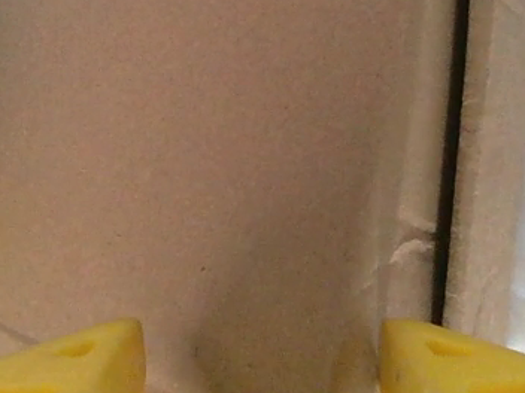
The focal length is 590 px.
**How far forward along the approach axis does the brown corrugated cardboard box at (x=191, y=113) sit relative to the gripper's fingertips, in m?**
Around 0.034 m.

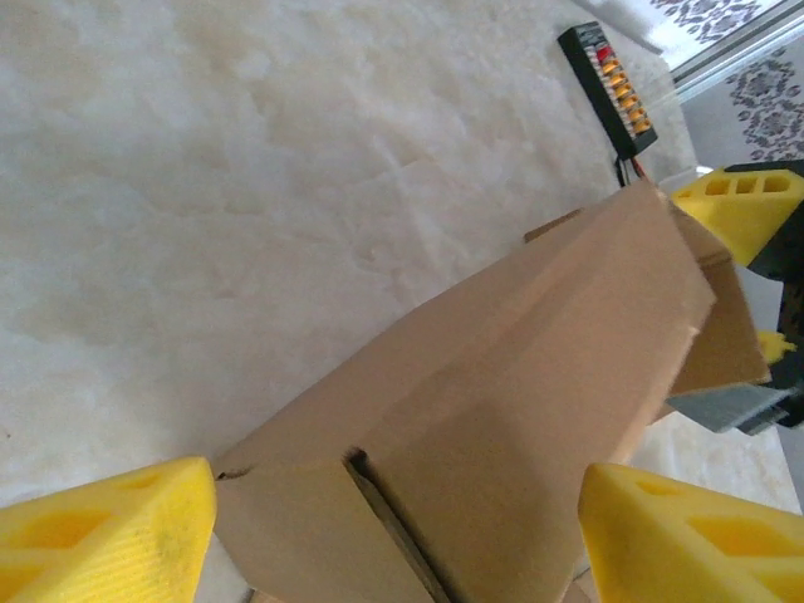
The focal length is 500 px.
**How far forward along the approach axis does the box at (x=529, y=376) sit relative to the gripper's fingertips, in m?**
Around 0.028 m.

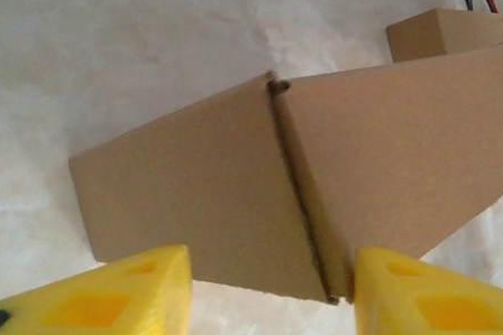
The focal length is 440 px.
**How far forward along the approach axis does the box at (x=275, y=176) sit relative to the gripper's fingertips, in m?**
Around 0.013 m.

